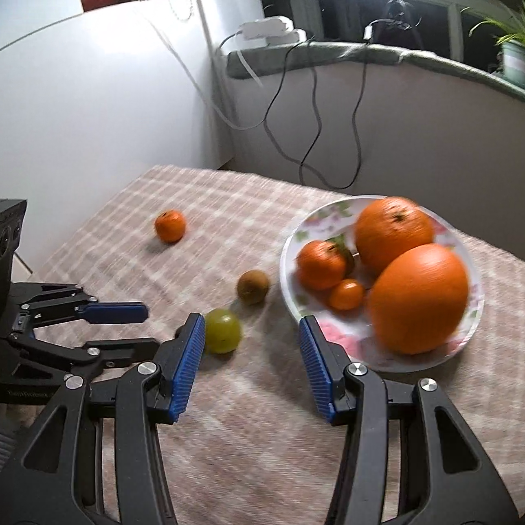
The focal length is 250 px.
I need the plate at column 350, row 330 at the green fruit at column 223, row 333. Do I move it left or right in the picture?

Left

Which way must the brown fruit at column 253, row 285 move to reach the plate at column 350, row 330, left or right?

Right

Based on the image, is the brown fruit at column 253, row 285 more than 61 mm across?

Nope

